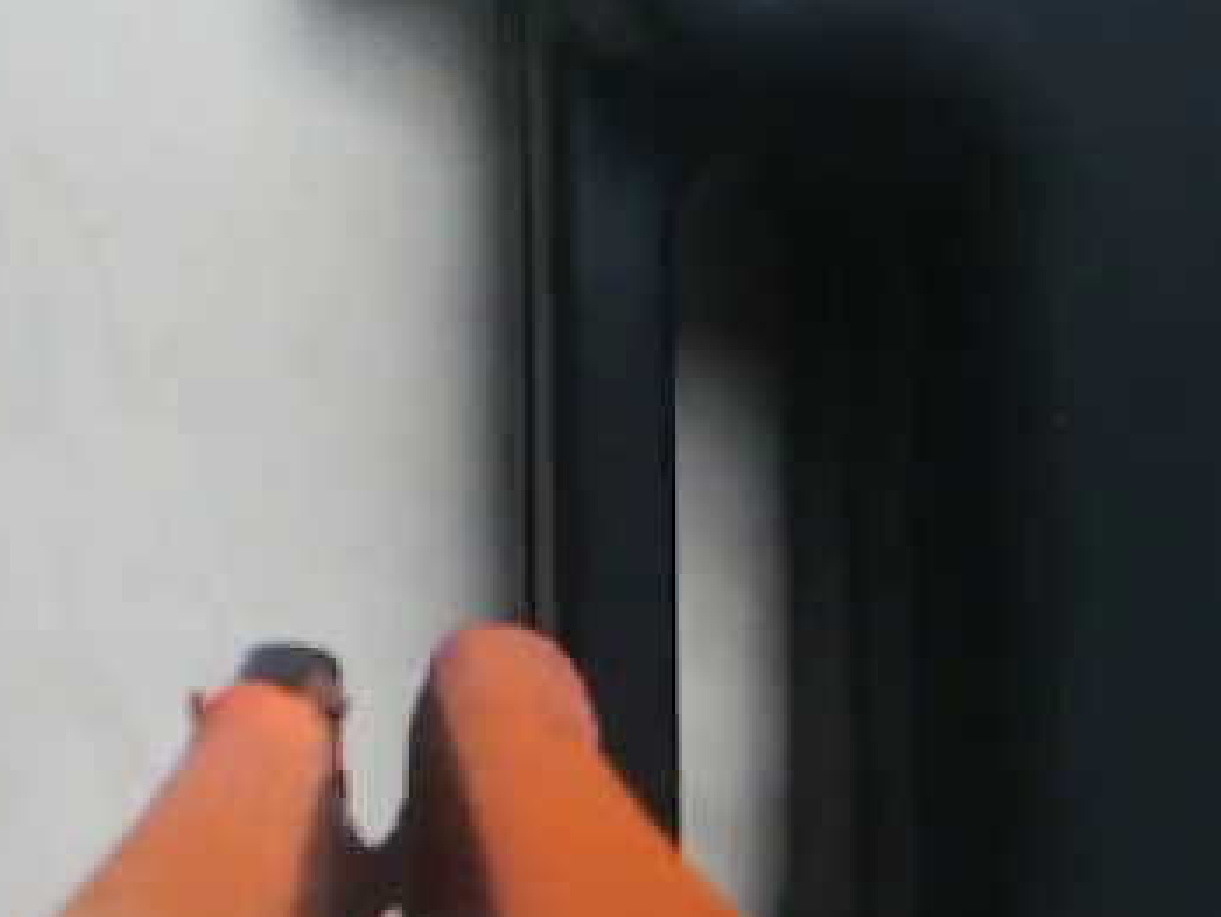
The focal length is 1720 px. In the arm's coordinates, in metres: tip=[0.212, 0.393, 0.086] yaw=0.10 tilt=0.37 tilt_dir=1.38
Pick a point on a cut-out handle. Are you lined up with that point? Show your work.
Cut-out handle: at (596, 432)
Spot straight below the gripper: (295, 564)
Error right in the image ≈ 0.027 m
Error up in the image ≈ 0.020 m
Image right, in the arm's axes = (cos(yaw), sin(yaw)) = (cos(0.10), sin(0.10)) = (0.995, 0.100)
Image up, in the arm's axes = (-sin(yaw), cos(yaw)) = (-0.100, 0.995)
Move = error right × image right + error up × image up = 0.027 × (0.995, 0.100) + 0.020 × (-0.100, 0.995) = (0.025, 0.023) m
Target = tip + move = (0.212, 0.393) + (0.025, 0.023) = (0.237, 0.416) m
Length of the move = √(0.025² + 0.023²) = 0.034 m
Lined up (within 0.02 m)? 0.034 ≥ 0.02, so no
